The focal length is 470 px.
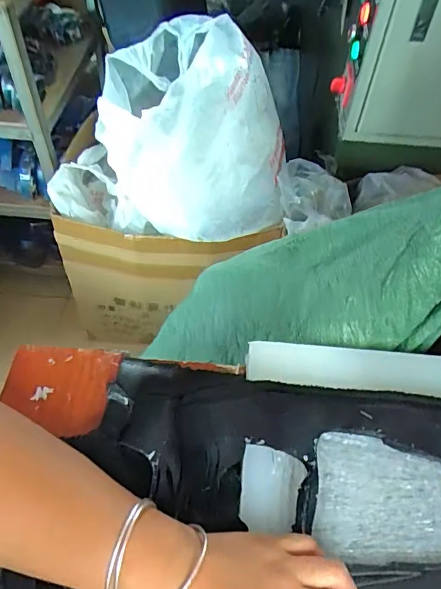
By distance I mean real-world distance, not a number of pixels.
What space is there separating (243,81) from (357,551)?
0.971m

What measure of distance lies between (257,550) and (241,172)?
906 mm

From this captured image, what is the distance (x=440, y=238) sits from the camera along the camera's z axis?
0.406 metres

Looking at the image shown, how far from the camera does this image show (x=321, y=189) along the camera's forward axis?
113.1 centimetres

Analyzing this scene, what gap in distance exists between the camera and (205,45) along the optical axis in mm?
970

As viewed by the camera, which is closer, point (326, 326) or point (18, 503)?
point (18, 503)

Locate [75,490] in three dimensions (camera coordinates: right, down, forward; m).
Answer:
(-0.098, 0.132, 0.314)

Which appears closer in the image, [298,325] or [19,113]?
[298,325]

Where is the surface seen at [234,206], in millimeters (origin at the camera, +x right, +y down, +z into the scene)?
(32, -198, 1052)

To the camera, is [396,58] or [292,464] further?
[396,58]

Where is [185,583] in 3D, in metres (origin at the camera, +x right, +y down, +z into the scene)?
(-0.022, 0.176, 0.284)

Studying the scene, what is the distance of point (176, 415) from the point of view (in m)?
0.366

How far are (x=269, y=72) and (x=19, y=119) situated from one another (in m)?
1.583

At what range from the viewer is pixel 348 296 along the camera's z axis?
0.471 meters

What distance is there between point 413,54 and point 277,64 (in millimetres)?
1858

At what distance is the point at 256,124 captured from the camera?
46.19 inches

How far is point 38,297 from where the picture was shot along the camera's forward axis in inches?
68.53

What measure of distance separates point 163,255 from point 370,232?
2.383 feet

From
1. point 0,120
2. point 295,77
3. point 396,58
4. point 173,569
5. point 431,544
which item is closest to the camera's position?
point 173,569

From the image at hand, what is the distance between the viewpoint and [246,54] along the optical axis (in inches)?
40.61

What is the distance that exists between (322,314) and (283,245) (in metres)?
0.161

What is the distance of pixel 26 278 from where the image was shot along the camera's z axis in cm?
163.8

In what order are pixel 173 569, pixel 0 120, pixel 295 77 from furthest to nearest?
pixel 295 77 → pixel 0 120 → pixel 173 569
